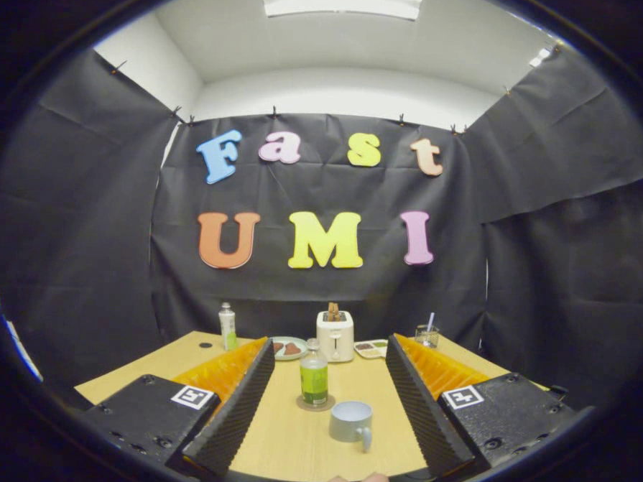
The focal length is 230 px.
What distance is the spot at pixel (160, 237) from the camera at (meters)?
I'd estimate 0.959 m.
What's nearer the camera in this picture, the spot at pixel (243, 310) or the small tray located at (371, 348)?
The small tray located at (371, 348) sits closer.
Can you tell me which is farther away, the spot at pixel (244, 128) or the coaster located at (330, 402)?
the spot at pixel (244, 128)
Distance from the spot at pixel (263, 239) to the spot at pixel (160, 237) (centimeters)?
It comes to 55.1 cm.
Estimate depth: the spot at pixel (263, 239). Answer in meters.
Its depth is about 1.067 m.
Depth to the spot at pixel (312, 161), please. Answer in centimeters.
About 116.9 cm.
